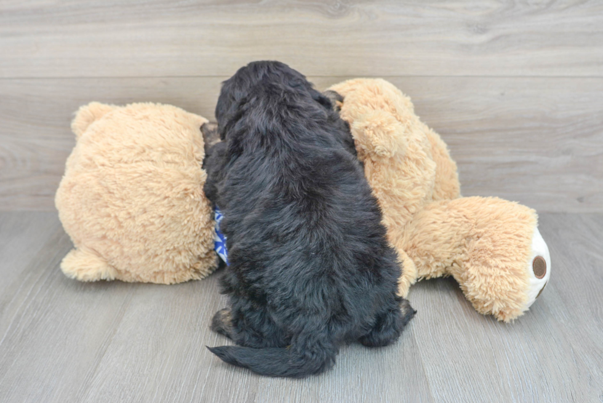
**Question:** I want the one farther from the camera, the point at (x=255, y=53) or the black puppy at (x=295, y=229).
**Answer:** The point at (x=255, y=53).

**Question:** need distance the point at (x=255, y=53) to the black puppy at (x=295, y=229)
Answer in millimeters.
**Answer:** 304 millimeters.

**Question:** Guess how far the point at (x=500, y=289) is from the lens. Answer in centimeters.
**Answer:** 68.7 centimeters.

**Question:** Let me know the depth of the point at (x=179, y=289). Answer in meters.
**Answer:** 0.764 meters.

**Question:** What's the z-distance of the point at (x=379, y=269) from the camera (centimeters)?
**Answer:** 62.6 centimeters.

